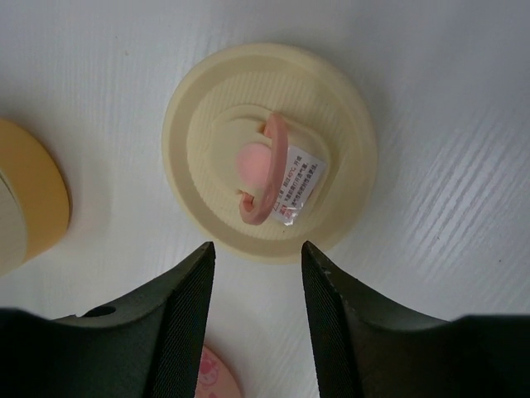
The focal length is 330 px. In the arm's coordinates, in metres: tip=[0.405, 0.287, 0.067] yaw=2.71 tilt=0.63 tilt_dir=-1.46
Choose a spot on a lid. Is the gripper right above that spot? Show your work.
Lid: at (243, 83)
Spot straight below the gripper: (277, 221)
Error right in the picture ~ -0.019 m
Error up in the picture ~ 0.070 m
Picture right, in the arm's axes = (cos(yaw), sin(yaw)) = (cos(2.71), sin(2.71)) = (-0.908, 0.418)
Picture up, in the arm's axes = (-sin(yaw), cos(yaw)) = (-0.418, -0.908)
Move = error right * picture right + error up * picture up = -0.019 * (-0.908, 0.418) + 0.070 * (-0.418, -0.908) = (-0.012, -0.072) m
Goal = tip + move = (0.405, 0.287) + (-0.012, -0.072) = (0.393, 0.215) m
Distance to move = sqrt((-0.012)**2 + (-0.072)**2) = 0.073 m
Lined up (within 0.02 m)? 0.073 >= 0.02, so no
